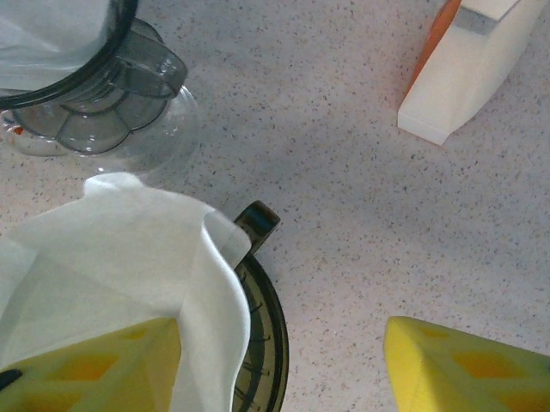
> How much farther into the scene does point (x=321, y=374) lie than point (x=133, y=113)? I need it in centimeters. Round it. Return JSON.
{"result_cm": 8}
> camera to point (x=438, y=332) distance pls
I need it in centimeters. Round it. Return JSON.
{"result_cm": 8}
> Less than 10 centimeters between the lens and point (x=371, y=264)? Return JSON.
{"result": false}
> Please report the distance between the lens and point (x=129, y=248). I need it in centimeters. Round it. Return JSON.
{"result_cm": 11}
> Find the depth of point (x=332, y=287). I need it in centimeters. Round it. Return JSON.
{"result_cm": 29}
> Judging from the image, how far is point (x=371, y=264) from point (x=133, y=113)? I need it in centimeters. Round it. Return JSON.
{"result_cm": 22}
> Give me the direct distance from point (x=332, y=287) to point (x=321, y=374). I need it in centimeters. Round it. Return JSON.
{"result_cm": 7}
